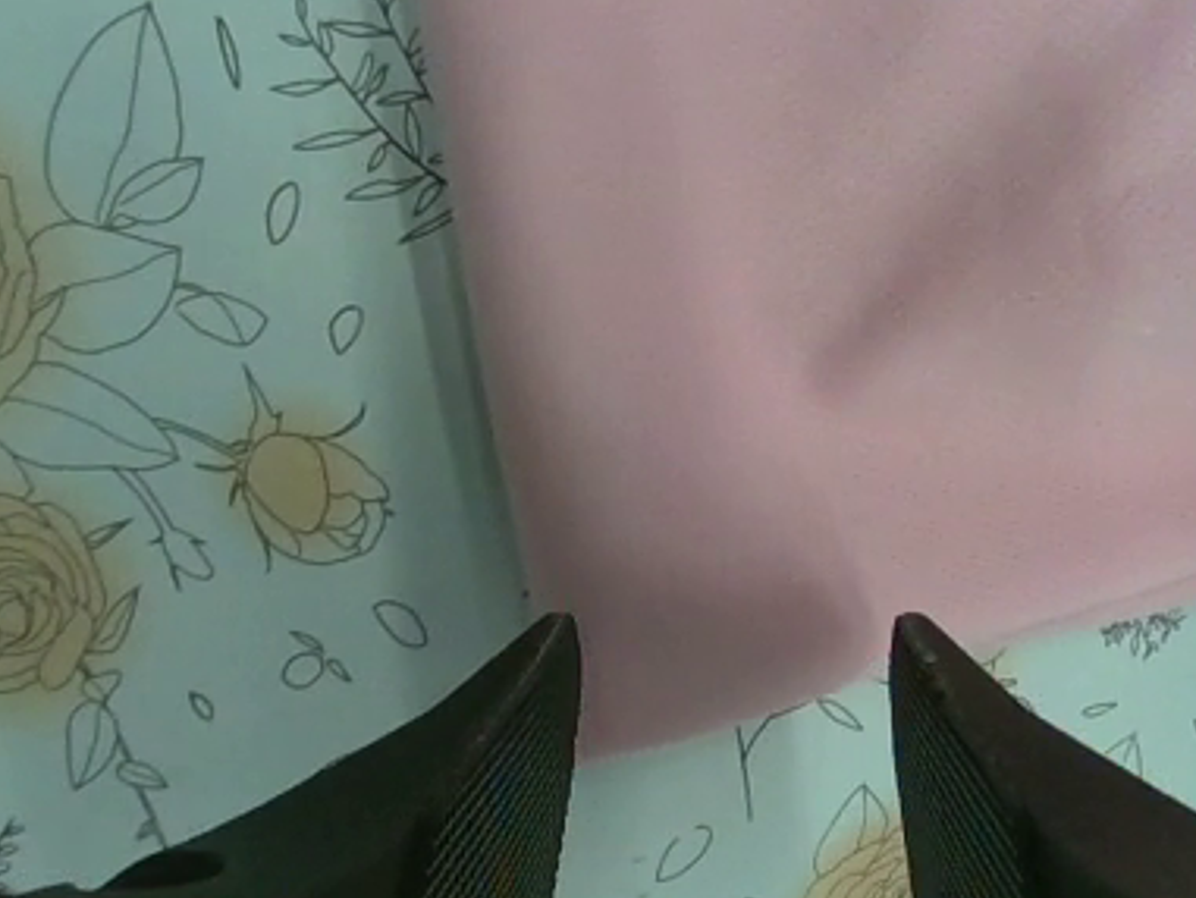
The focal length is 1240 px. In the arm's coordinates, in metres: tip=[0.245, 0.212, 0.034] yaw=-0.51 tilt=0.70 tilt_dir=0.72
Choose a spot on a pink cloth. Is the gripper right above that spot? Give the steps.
Pink cloth: at (1059, 167)
Spot straight below the gripper: (695, 594)
Offset right in the picture: about 0.046 m
Offset up in the picture: about 0.057 m
Picture right, in the arm's axes = (cos(yaw), sin(yaw)) = (cos(-0.51), sin(-0.51)) = (0.873, -0.488)
Picture up, in the arm's axes = (-sin(yaw), cos(yaw)) = (0.488, 0.873)
Move = offset right * picture right + offset up * picture up = 0.046 * (0.873, -0.488) + 0.057 * (0.488, 0.873) = (0.068, 0.027) m
New position = tip + move = (0.245, 0.212) + (0.068, 0.027) = (0.313, 0.239) m
Length of the move = sqrt(0.068^2 + 0.027^2) = 0.073 m
Lined up (within 0.02 m)? 0.073 >= 0.02, so no
